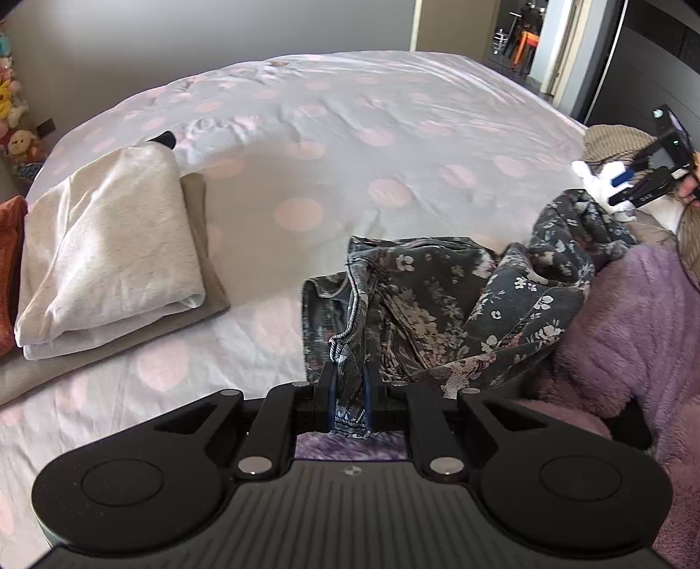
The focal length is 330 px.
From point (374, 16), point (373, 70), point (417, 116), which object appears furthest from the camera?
point (374, 16)

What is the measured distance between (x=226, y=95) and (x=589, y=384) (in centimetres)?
96.8

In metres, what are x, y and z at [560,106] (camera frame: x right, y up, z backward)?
(1.347, 1.189, -1.524)

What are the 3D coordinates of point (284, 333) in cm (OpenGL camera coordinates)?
(-7.4, -4.7, -35.9)

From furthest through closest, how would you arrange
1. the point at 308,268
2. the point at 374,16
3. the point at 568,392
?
the point at 374,16 > the point at 308,268 > the point at 568,392

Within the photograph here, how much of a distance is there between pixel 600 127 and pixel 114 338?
105.4 cm

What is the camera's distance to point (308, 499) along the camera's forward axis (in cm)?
5.1

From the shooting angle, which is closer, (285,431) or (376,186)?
(285,431)

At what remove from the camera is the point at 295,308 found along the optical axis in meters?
0.378

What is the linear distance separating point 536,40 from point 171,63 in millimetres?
3268

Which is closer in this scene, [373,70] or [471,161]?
[471,161]

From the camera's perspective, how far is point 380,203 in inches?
19.24

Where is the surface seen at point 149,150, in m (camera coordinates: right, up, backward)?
(-0.303, 0.213, -0.393)

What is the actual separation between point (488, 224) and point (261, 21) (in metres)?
1.693

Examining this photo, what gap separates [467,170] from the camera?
0.563 meters

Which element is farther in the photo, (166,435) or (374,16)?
(374,16)

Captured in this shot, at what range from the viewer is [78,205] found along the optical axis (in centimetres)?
30.8

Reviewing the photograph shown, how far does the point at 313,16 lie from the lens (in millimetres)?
1330

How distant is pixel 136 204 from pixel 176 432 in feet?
1.197

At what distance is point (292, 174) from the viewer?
0.516 metres

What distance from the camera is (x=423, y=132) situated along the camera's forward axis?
631 millimetres

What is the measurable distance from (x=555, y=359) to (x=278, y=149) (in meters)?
0.554

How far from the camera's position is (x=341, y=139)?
1.935 feet
